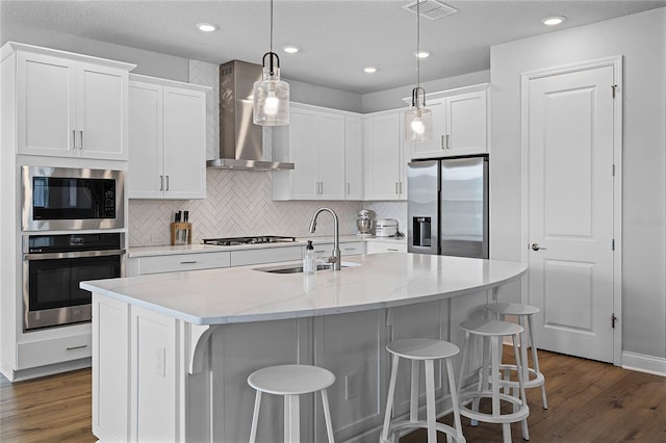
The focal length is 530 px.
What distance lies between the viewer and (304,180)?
19.5 feet

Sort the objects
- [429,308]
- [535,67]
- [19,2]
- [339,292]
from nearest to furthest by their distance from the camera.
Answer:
[339,292] < [429,308] < [19,2] < [535,67]

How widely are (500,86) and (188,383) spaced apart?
3.88 m

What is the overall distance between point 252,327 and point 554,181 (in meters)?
3.21

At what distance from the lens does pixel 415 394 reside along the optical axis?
2.66 m

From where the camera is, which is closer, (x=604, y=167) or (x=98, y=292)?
(x=98, y=292)

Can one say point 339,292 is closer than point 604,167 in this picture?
Yes

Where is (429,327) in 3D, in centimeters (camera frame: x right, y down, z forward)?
(56, 61, 308)

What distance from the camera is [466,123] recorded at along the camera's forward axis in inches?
206

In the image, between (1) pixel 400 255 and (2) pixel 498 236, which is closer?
(1) pixel 400 255

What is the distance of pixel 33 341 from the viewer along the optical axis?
3.83m

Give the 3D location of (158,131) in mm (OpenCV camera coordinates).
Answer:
(-1529, -789, 4676)

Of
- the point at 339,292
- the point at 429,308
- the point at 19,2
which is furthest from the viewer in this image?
the point at 19,2

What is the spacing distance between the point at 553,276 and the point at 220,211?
10.7 feet

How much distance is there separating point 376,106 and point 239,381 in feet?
17.0

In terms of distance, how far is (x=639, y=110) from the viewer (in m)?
4.01

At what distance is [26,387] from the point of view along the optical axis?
12.0 ft

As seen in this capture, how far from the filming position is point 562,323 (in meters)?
4.45

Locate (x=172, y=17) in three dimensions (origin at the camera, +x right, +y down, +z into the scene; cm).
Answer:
(-123, -156, 407)

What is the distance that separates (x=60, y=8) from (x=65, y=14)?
0.11 meters

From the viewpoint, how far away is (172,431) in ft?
7.13

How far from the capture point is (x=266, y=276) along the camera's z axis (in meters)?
2.86

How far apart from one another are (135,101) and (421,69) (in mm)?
2919
